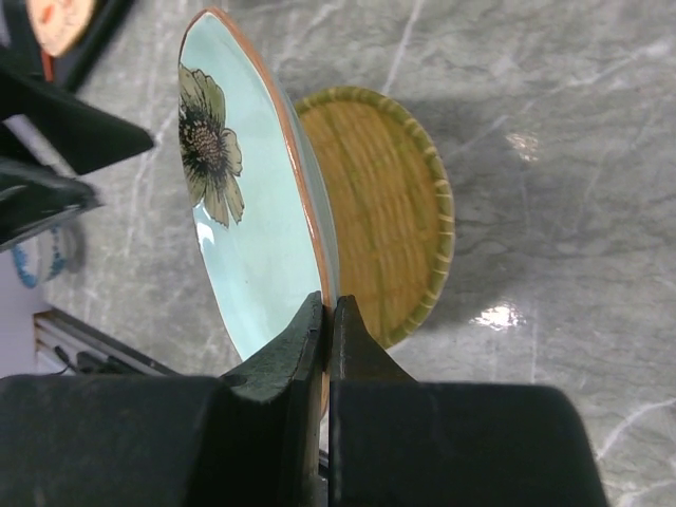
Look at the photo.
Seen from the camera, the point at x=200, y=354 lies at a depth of 18 inches.
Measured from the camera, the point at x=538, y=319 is 9 inches away.
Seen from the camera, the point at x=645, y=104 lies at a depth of 8 inches.
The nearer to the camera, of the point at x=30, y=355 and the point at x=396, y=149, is the point at x=396, y=149.
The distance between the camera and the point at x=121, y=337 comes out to 22 inches.
